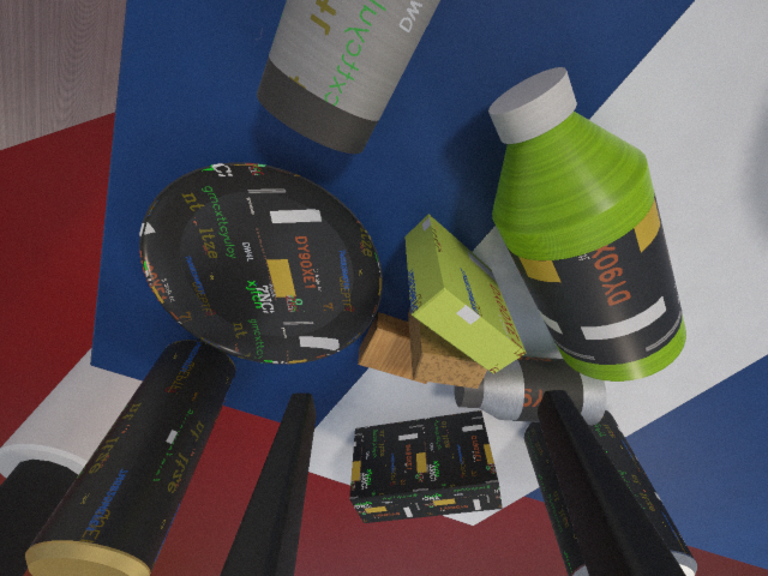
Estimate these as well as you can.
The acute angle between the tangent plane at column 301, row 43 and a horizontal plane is 29°.
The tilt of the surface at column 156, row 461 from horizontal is 90°.
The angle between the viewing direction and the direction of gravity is 35°.
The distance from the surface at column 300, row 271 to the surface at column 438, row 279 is 103 mm.
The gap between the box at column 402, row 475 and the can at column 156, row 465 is 110 mm.
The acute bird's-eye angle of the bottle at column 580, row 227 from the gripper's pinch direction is 59°.
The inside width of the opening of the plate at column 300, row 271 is 139 mm.
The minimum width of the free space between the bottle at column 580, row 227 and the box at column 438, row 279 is 13 mm.
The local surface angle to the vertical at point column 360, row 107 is 52°.
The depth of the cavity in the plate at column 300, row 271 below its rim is 9 mm.
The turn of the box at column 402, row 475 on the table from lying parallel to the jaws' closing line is 13°.
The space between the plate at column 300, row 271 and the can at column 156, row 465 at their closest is 8 mm.
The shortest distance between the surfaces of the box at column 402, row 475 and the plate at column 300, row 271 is 96 mm.
